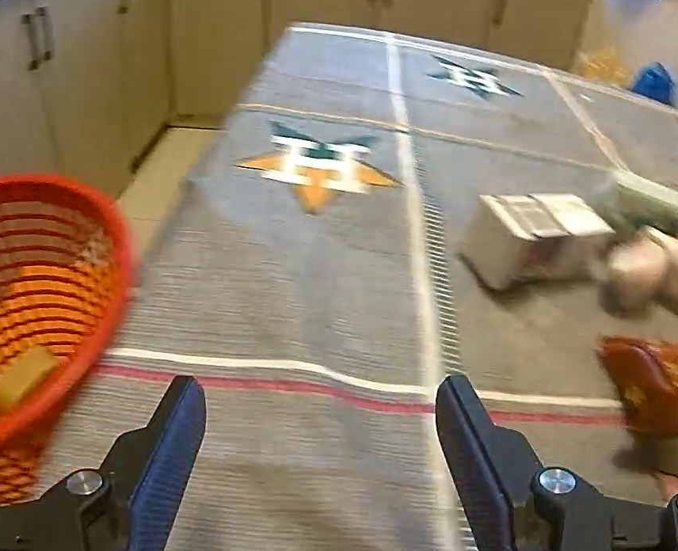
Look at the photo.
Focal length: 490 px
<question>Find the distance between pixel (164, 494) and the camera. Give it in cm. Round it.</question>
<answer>8 cm.</answer>
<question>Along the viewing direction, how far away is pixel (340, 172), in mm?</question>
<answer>305 mm.</answer>
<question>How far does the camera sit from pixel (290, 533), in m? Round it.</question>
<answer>0.14 m.</answer>
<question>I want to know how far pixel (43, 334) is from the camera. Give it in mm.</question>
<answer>313 mm.</answer>
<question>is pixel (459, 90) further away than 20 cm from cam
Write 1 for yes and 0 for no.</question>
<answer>1</answer>
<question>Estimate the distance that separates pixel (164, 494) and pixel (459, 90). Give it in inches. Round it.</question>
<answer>18 in.</answer>
